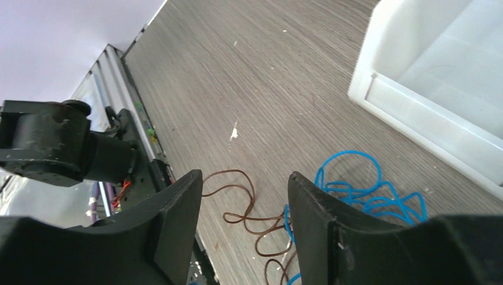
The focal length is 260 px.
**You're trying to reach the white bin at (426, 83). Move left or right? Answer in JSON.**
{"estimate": "right"}

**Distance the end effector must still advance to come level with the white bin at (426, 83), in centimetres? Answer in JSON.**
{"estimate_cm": 7.8}

